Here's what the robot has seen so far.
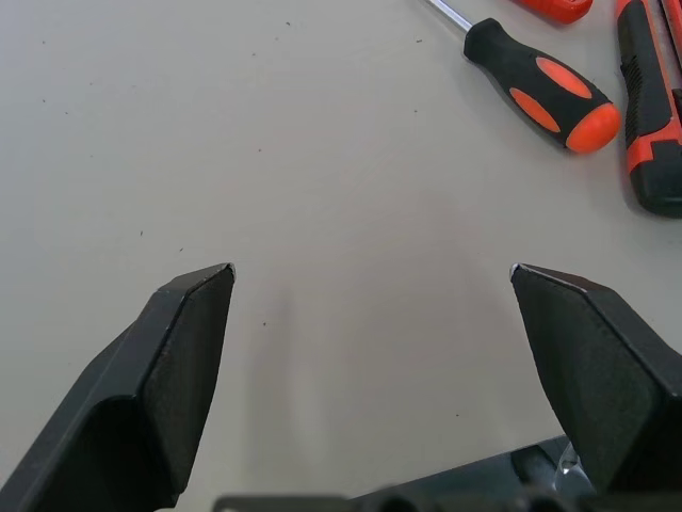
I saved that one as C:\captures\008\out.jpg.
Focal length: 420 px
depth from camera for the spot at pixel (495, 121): 7.1 inches
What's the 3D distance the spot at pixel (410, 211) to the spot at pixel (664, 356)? 4.4 inches
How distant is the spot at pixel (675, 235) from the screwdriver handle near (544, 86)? 3.1 inches
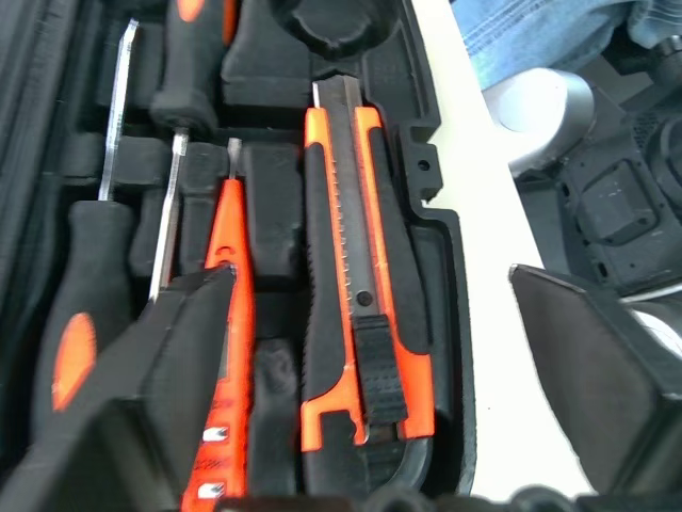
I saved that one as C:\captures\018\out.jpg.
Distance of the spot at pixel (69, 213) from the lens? 5.3 inches
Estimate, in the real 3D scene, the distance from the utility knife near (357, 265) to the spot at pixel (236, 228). 1.6 inches
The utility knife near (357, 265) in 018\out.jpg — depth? 5.2 inches
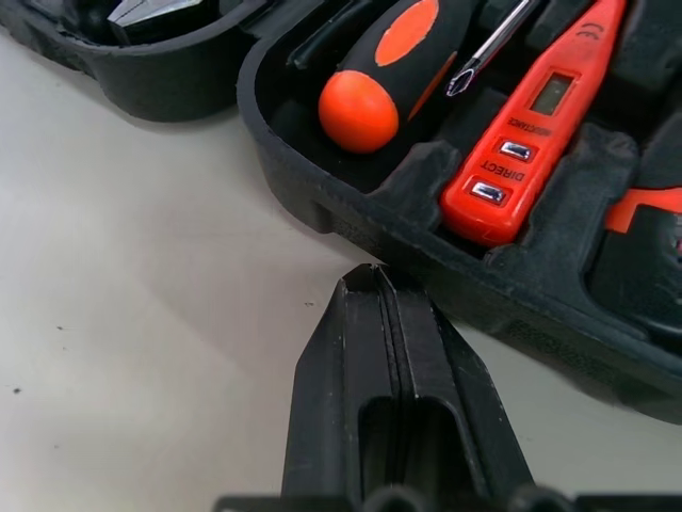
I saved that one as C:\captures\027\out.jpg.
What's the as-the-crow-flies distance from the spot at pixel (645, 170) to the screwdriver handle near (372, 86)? 2.6 inches
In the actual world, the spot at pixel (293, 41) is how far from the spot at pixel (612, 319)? 3.6 inches
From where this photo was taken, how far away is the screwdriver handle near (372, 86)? 3.8 inches
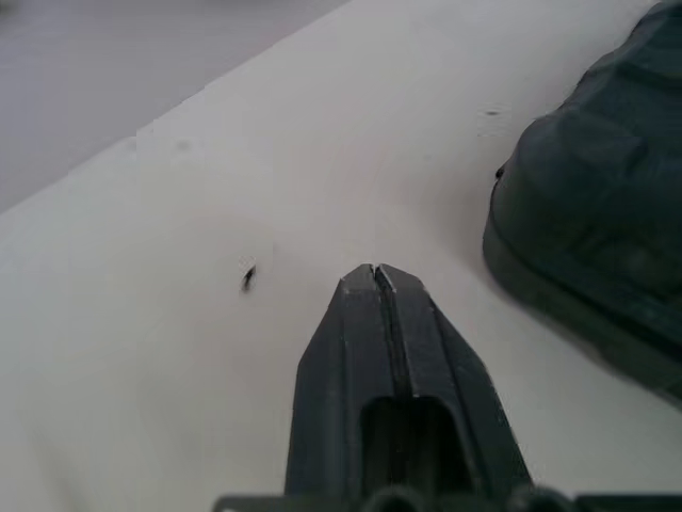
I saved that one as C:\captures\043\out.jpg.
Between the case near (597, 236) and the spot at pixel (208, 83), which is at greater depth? the spot at pixel (208, 83)
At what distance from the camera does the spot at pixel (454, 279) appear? 6.0 inches
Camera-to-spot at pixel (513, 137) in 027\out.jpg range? 3.8 inches
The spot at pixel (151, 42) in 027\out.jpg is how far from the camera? 4.3 inches
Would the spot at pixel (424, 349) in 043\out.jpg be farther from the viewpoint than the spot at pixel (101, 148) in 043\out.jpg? no
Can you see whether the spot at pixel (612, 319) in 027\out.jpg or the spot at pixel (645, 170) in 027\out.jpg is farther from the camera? the spot at pixel (645, 170) in 027\out.jpg
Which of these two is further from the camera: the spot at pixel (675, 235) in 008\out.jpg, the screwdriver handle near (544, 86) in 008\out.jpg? the screwdriver handle near (544, 86) in 008\out.jpg
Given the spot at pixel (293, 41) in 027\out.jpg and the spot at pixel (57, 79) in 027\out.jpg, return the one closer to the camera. the spot at pixel (293, 41) in 027\out.jpg
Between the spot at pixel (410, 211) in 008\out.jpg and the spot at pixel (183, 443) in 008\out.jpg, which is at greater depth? the spot at pixel (410, 211) in 008\out.jpg
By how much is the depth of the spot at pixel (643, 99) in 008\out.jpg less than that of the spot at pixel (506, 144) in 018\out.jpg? 7.5 inches
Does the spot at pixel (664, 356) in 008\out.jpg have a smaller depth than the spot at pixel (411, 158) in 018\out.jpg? yes
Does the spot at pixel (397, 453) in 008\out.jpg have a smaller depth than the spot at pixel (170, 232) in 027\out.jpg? no
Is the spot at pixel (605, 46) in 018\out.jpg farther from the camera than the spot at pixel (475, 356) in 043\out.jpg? yes
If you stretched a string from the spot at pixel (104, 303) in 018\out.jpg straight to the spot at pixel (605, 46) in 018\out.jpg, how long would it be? 30.1 inches
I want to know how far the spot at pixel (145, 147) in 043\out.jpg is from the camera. 8.5 inches
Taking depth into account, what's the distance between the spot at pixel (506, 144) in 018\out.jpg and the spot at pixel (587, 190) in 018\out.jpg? 2.9 inches
